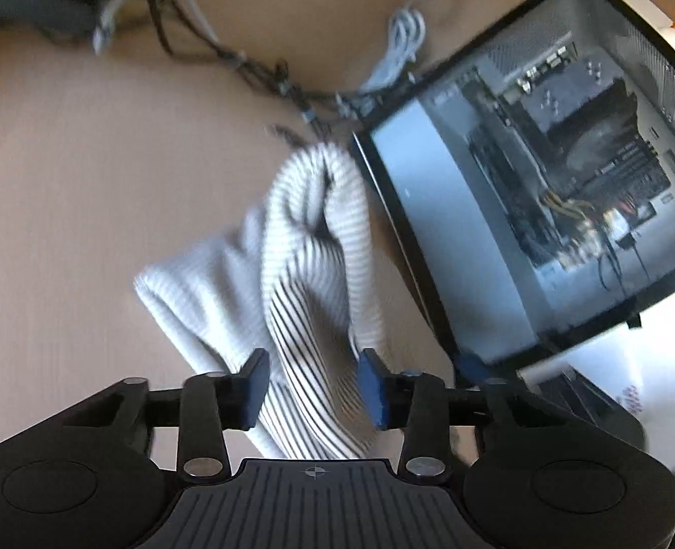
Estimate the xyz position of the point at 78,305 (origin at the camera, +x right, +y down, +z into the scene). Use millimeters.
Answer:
(-135, 18, 162)

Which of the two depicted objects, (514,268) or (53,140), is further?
(514,268)

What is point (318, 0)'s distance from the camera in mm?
315

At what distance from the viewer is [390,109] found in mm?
425

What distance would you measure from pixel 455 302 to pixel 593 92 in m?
0.257

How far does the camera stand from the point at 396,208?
414mm

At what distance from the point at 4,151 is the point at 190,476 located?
22.6 cm

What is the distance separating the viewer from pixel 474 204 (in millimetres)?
354

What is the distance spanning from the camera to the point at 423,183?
0.393m

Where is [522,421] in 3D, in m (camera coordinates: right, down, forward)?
(0.044, 0.035, 0.077)

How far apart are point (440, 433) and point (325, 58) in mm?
429

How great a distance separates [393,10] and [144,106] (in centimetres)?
29.6

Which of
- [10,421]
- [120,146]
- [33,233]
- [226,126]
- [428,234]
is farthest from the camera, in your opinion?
[428,234]

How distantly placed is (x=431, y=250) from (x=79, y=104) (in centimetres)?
34.8

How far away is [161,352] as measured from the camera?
0.192 metres

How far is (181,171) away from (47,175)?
104 mm

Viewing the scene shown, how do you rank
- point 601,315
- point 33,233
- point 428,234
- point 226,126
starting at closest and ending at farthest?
point 33,233, point 601,315, point 226,126, point 428,234

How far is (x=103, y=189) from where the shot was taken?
199mm

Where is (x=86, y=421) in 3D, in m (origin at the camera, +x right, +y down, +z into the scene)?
(-0.055, 0.034, 0.065)

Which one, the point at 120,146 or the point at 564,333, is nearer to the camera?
the point at 120,146

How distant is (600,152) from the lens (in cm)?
27.4

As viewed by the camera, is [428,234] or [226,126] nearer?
[226,126]

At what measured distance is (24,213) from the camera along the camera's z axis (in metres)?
0.152
